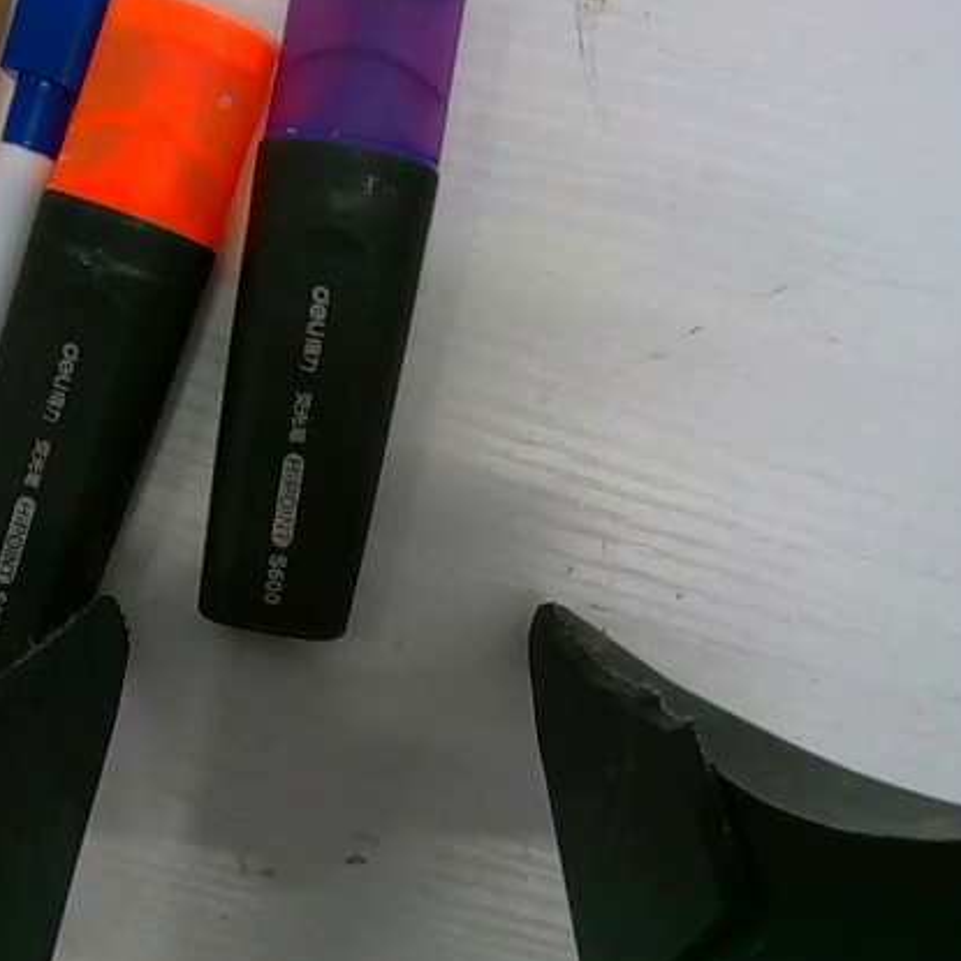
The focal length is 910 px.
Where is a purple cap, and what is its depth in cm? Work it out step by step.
Pixel: (373, 24)
Endpoints: (285, 34), (454, 62)
Apparent size = sqrt((454 - 285)^2 + (62 - 34)^2) = 171 px
Actual size: about 2.5 cm
Depth = focal length * actual size / apparent size = 910 * 2.5 / 171 = 13.3 cm
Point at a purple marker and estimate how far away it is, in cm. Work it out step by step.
Pixel: (348, 153)
Endpoints: (242, 276), (414, 302)
Apparent size = sqrt((414 - 242)^2 + (302 - 276)^2) = 174 px
Actual size: about 2.6 cm
Depth = focal length * actual size / apparent size = 910 * 2.6 / 174 = 13.6 cm
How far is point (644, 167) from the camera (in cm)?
14.4
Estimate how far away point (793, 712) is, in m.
0.151
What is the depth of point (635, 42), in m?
0.143
